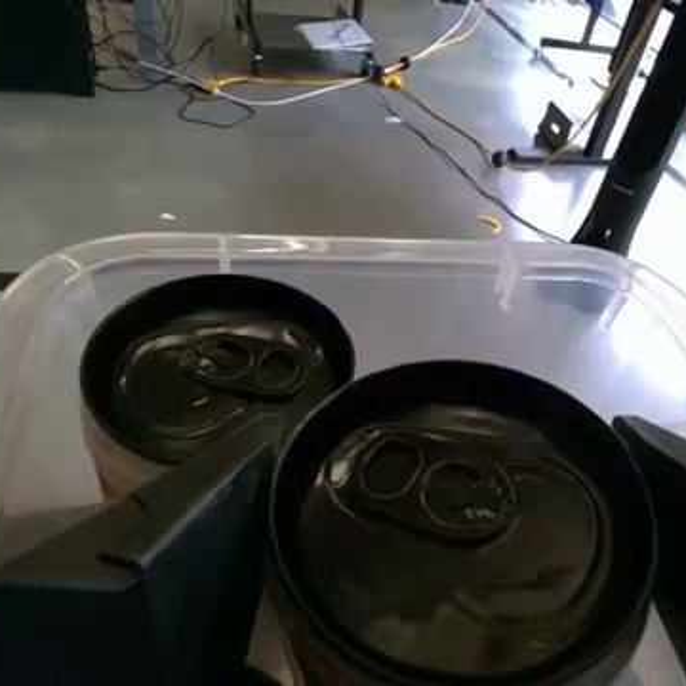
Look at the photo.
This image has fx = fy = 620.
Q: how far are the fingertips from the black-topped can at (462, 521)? The black-topped can at (462, 521) is 22 mm away.
